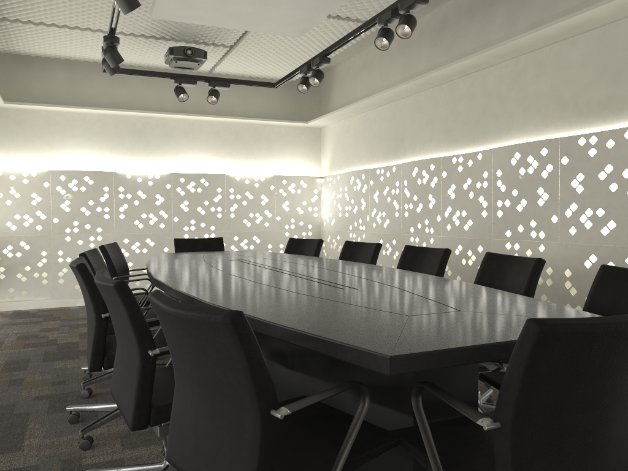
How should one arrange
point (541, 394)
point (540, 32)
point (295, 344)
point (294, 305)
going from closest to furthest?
point (541, 394)
point (295, 344)
point (294, 305)
point (540, 32)

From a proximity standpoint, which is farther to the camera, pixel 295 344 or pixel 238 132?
pixel 238 132

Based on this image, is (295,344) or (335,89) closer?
(295,344)

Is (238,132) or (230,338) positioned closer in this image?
(230,338)

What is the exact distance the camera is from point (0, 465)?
81.4 inches

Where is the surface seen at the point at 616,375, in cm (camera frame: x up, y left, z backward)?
(-27, -58, -104)

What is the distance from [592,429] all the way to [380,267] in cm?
191

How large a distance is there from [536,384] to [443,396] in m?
0.21

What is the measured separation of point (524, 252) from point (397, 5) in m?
1.82

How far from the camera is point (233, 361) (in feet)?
3.61

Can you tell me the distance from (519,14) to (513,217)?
1.39 meters

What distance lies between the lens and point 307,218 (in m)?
6.59

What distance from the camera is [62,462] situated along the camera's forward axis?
2.09 meters

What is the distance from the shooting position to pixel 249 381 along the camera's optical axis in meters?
1.09

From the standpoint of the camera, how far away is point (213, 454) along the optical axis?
120 centimetres

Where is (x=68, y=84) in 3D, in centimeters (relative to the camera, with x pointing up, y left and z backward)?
(156, 253, -561)

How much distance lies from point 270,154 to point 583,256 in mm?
4069

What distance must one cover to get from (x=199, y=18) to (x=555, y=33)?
7.10 feet

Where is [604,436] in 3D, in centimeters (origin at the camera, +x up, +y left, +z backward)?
(-39, -57, -107)

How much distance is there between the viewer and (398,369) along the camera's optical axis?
1100mm

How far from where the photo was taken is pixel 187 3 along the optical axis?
122 inches

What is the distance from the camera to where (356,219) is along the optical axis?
5.86m

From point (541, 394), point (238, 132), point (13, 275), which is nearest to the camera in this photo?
point (541, 394)
